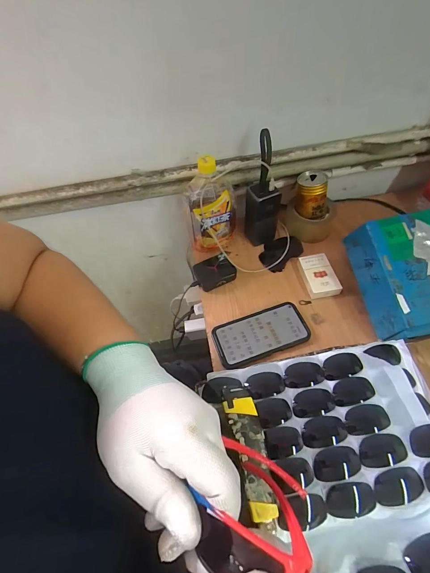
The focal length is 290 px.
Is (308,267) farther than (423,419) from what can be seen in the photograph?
Yes

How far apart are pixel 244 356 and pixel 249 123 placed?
1.342 ft

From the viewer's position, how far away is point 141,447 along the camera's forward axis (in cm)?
18.2

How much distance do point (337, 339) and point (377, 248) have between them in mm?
165

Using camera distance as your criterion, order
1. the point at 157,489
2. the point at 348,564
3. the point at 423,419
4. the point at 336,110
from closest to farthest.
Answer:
the point at 157,489
the point at 348,564
the point at 423,419
the point at 336,110

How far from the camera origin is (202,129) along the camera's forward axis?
0.52m

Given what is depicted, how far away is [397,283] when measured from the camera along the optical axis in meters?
0.44

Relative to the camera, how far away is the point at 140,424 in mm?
186

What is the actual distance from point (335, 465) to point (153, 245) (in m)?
0.60

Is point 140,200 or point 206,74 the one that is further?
point 140,200

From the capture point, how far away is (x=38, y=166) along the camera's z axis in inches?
19.23

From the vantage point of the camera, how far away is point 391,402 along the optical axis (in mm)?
372

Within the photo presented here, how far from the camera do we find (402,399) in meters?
0.37

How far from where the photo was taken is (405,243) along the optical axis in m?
0.46

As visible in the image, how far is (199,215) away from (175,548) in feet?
1.51

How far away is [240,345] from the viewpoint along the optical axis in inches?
19.78

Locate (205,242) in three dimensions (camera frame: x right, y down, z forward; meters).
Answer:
(-0.019, -0.093, 0.601)

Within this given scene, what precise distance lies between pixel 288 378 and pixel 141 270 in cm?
55.3

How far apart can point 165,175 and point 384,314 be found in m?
0.46

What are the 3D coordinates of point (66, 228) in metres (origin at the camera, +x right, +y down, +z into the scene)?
(-0.334, -0.130, 0.649)

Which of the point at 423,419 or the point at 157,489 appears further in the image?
the point at 423,419

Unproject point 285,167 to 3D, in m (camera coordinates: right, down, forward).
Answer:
(0.147, -0.246, 0.599)

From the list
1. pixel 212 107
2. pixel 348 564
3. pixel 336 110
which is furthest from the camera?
pixel 336 110
